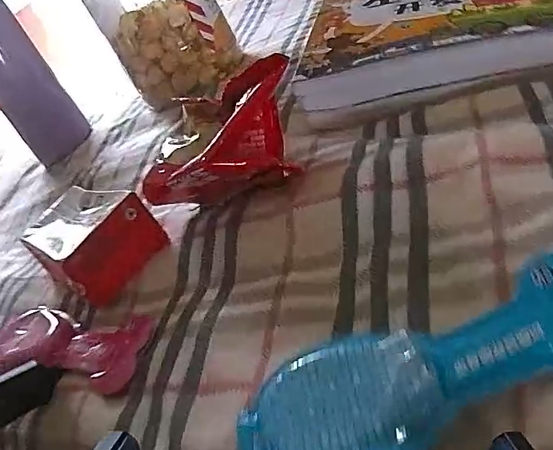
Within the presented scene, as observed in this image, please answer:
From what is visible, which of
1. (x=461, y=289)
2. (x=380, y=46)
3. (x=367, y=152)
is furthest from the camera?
(x=380, y=46)

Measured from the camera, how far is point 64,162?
431mm

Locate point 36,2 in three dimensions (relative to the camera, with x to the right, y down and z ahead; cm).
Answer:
(-179.7, -172.7, 312.6)

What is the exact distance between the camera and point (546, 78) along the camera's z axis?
19.4 centimetres

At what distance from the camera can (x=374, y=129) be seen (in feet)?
0.750

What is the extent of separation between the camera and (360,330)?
14.6 centimetres

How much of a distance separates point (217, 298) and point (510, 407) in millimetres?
115

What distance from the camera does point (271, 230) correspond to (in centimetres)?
20.0

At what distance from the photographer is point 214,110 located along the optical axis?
0.231 meters

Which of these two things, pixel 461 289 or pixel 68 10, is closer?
pixel 461 289

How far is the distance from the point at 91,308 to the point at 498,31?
9.37 inches

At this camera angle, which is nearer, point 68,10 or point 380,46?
point 380,46

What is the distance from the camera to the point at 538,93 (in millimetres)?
190

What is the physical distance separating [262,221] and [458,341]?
10.9cm

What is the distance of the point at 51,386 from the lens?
18.5 centimetres

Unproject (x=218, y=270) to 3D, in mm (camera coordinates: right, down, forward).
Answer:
(-23, 18, 199)

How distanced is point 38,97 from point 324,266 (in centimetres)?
36.5

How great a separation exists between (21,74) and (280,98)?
0.861 ft

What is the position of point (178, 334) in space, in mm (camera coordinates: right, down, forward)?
(-38, 41, 182)

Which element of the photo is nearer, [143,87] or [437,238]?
[437,238]

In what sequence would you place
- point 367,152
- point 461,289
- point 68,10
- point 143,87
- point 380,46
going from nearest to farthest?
point 461,289 → point 367,152 → point 380,46 → point 143,87 → point 68,10

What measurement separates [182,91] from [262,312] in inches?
10.51

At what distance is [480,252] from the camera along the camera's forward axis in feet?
0.462
